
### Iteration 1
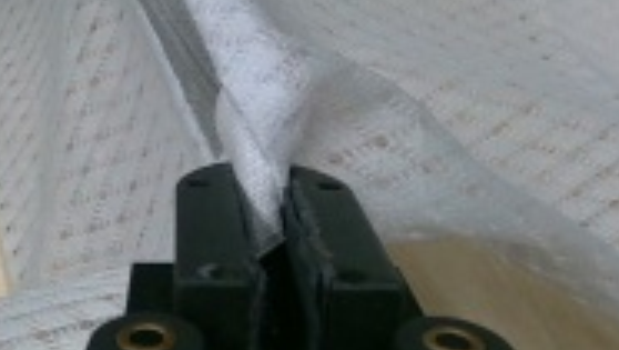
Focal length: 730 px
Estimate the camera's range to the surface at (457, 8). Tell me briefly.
Roughly 200 mm.
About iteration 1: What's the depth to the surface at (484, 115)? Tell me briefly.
The surface at (484, 115) sits about 176 mm away.
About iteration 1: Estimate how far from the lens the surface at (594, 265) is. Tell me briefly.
Approximately 146 mm.

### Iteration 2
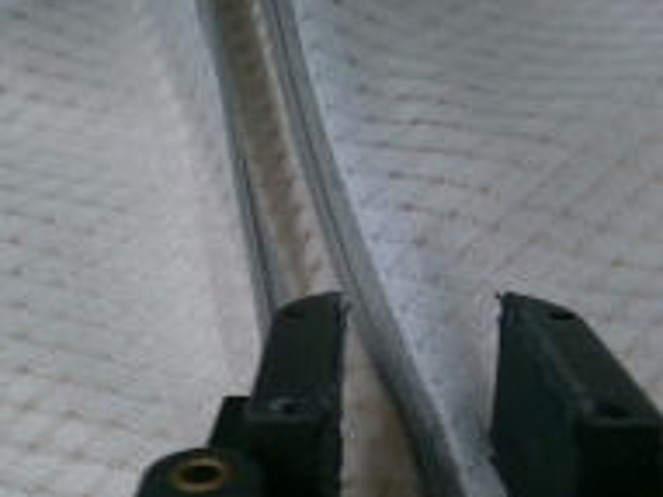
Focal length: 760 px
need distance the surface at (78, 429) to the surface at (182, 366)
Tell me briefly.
The distance is about 20 mm.
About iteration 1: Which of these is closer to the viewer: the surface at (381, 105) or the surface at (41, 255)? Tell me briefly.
It looks like the surface at (381, 105) is nearer.

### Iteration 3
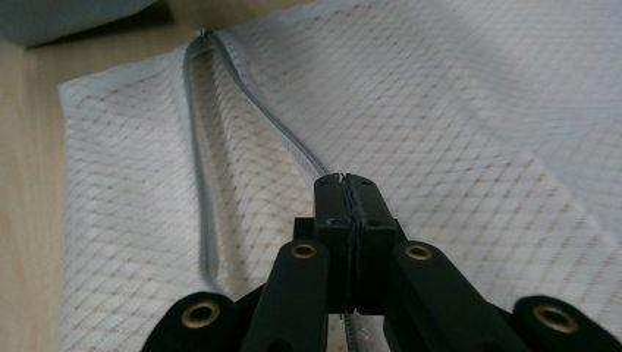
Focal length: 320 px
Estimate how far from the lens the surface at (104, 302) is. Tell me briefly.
115 mm.

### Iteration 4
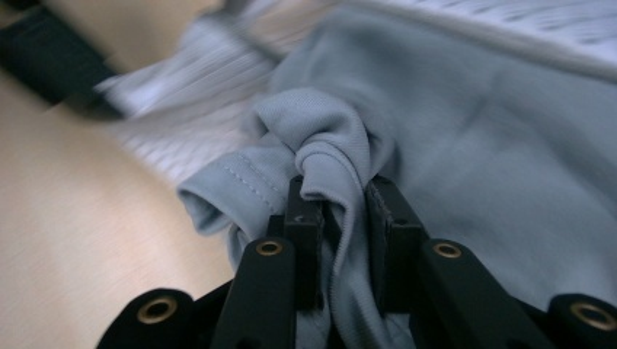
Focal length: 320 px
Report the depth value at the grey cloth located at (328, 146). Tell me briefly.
Around 98 mm.

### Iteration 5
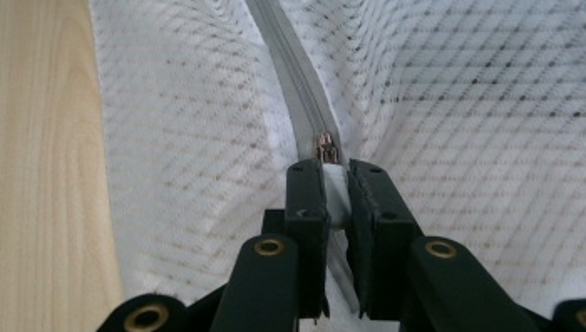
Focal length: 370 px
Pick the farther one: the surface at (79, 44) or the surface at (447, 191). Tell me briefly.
The surface at (79, 44) sits farther back.
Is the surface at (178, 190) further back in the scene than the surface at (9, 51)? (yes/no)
no

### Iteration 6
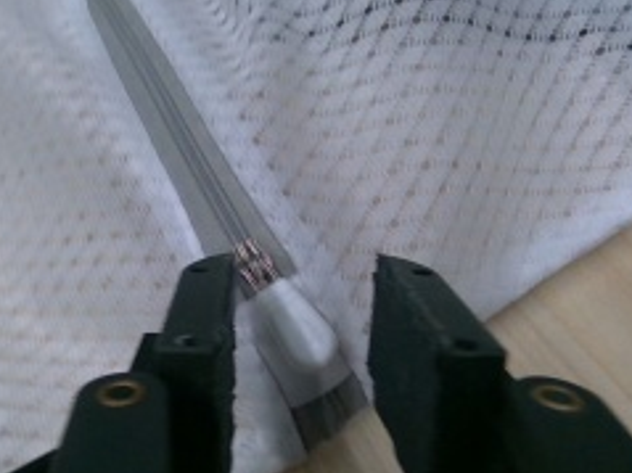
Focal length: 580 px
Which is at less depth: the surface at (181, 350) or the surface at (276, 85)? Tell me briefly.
That would be the surface at (181, 350).
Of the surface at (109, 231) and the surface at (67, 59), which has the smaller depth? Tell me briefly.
The surface at (109, 231), by the look of it.
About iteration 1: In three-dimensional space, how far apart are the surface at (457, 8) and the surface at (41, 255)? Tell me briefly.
About 125 mm.
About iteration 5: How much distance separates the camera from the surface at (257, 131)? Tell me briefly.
Depth: 131 mm.
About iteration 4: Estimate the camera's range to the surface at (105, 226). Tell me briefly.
127 mm.
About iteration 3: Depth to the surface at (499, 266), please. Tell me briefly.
111 mm.
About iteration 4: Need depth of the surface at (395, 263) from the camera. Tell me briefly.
The camera is 72 mm from the surface at (395, 263).
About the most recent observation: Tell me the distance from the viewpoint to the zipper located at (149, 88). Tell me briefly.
About 178 mm.
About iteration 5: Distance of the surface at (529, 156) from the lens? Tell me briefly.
143 mm, roughly.
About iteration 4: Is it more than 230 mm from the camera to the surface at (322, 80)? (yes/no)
no
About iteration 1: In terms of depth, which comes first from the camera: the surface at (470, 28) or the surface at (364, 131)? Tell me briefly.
I'd say the surface at (364, 131).
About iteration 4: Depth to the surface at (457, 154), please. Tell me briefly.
Its depth is about 120 mm.
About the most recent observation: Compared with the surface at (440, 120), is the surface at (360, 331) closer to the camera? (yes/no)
yes
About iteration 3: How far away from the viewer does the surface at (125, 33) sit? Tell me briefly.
I'd say 196 mm.
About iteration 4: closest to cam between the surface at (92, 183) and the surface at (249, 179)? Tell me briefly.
The surface at (249, 179) is in front.
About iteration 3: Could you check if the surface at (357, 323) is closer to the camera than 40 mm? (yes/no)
no
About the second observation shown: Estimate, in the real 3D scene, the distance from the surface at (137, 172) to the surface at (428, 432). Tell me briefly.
Around 86 mm, point to point.
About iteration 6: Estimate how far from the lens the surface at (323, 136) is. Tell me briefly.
Somewhere near 163 mm.
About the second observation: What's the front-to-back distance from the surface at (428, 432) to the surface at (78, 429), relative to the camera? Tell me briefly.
28 mm, approximately.
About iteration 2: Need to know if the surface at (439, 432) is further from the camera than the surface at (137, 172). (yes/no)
no
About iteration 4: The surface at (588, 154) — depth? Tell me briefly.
Depth: 117 mm.
